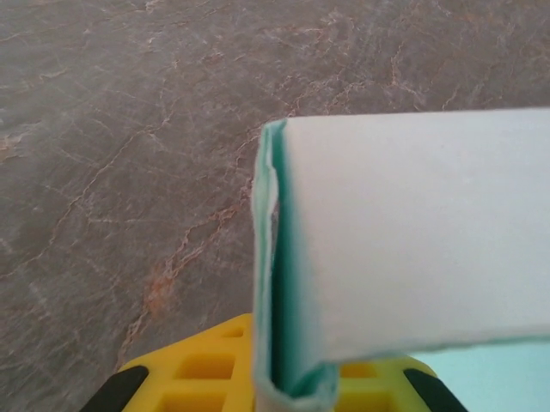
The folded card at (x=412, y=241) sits 1.7 in from the camera.
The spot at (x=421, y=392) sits 2.2 in from the camera.
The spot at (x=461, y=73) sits 10.3 in from the camera.
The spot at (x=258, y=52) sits 9.0 in from the camera.
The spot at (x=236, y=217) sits 6.2 in from the camera.
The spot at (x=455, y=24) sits 12.0 in from the camera.
